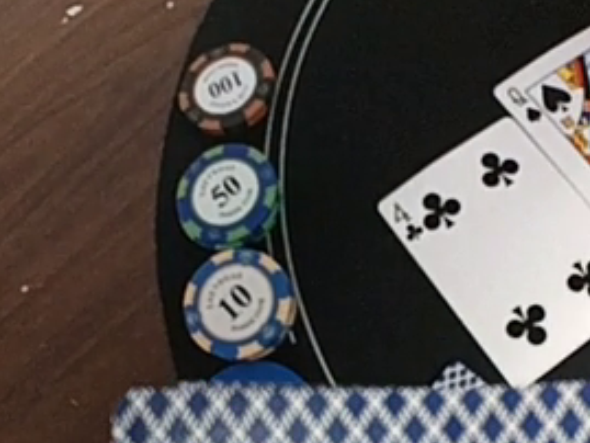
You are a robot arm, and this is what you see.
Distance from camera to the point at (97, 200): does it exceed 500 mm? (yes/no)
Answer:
no
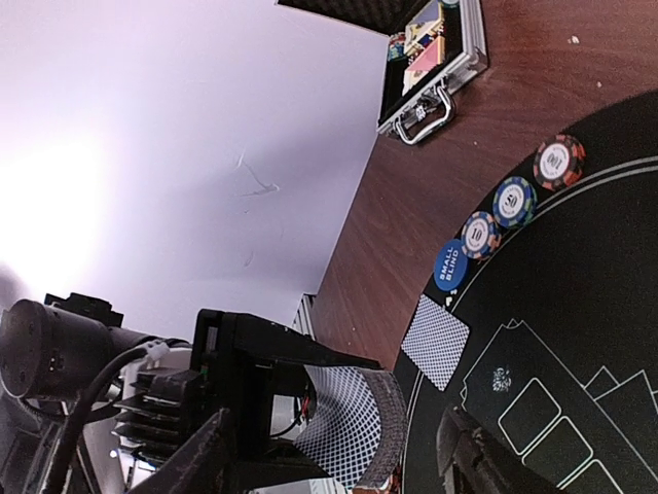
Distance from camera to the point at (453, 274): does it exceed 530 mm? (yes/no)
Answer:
no
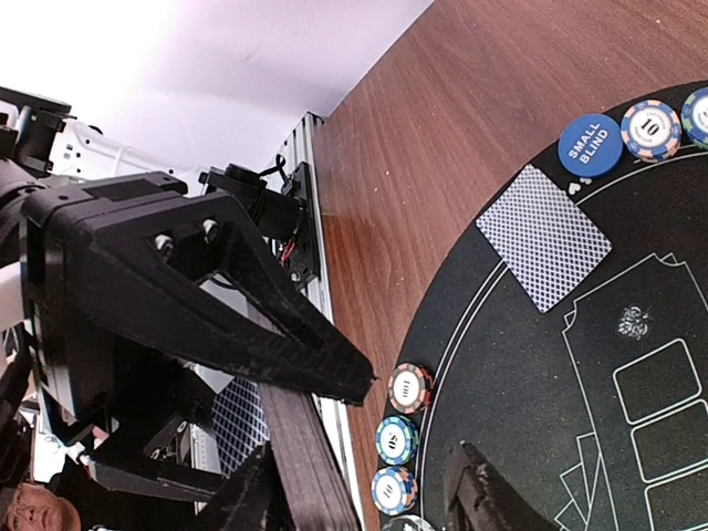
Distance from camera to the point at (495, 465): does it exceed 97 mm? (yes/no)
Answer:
yes
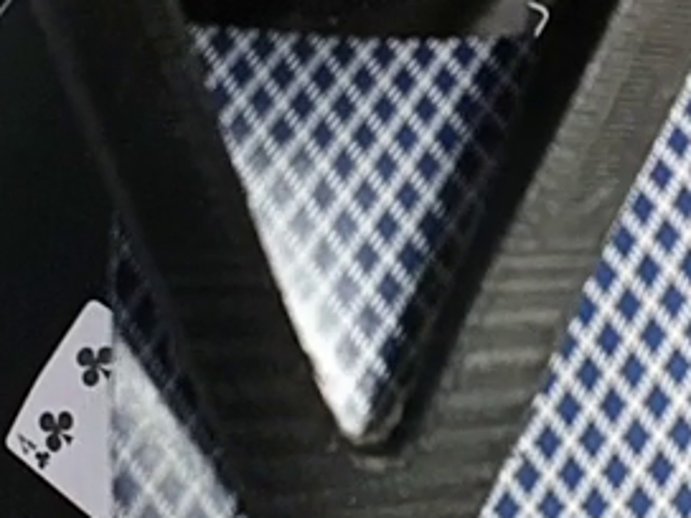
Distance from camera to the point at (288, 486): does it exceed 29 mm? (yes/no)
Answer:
yes
